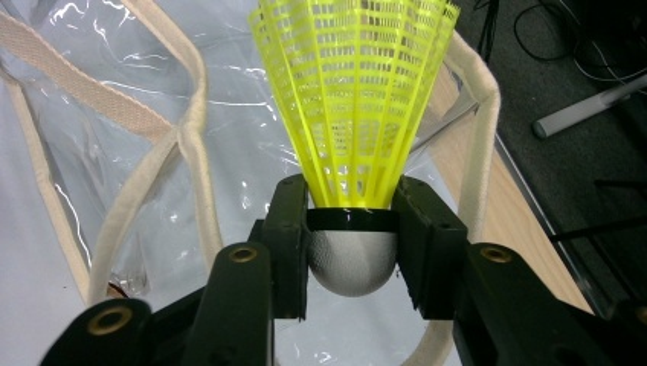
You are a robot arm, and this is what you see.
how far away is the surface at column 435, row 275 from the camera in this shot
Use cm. 7.5 cm
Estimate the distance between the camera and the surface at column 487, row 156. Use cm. 10.7 cm
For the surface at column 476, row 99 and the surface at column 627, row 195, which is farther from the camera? The surface at column 627, row 195
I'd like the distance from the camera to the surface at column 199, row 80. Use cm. 12.3 cm
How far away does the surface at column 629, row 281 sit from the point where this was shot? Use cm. 107.9 cm
